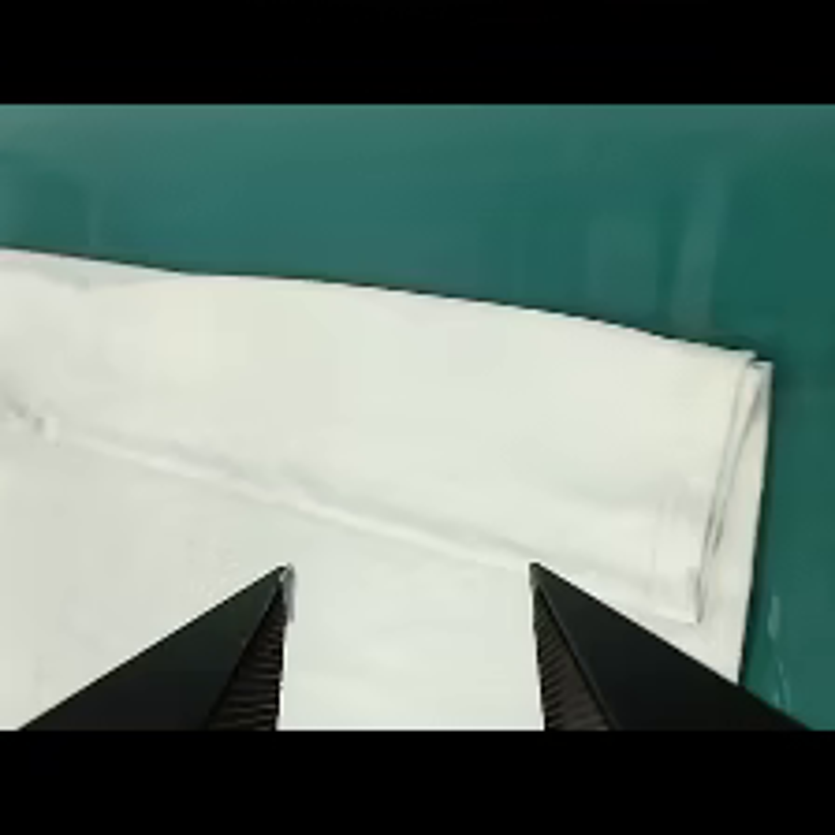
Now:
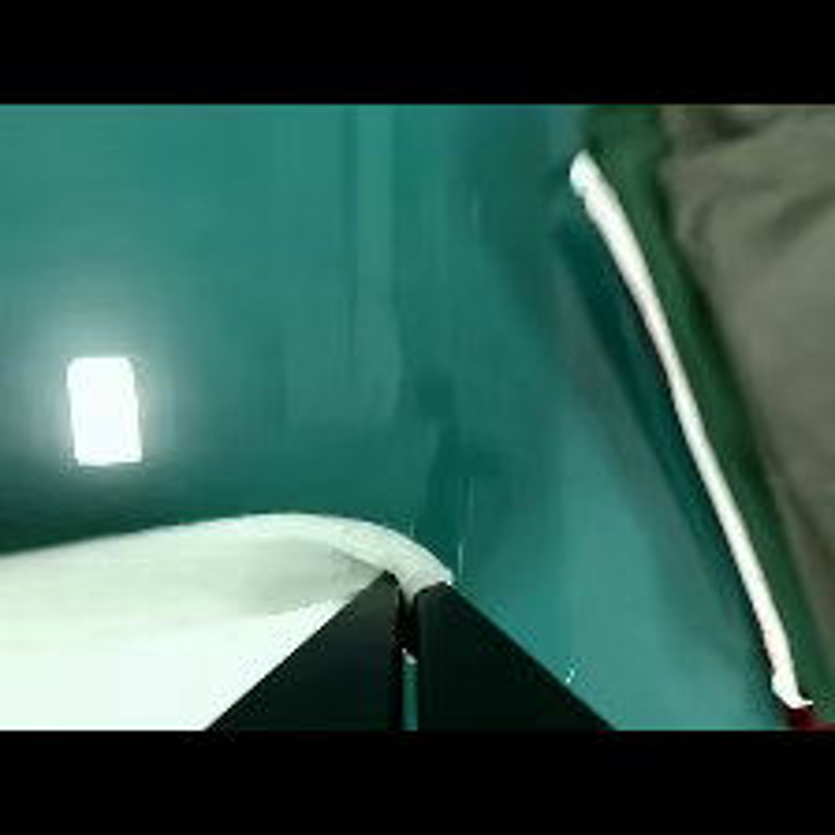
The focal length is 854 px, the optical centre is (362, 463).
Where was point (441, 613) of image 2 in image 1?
on the gripper
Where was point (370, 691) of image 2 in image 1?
on the gripper
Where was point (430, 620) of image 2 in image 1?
on the gripper
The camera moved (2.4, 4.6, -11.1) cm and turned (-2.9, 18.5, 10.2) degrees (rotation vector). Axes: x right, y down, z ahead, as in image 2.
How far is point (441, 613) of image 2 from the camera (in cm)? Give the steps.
Same point in image 1: it moves with the camera, so can't triangulate
Estimated depth ≈ 14.4 cm
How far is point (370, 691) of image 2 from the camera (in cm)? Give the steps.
Same point in image 1: it moves with the camera, so can't triangulate
Estimated depth ≈ 11.4 cm
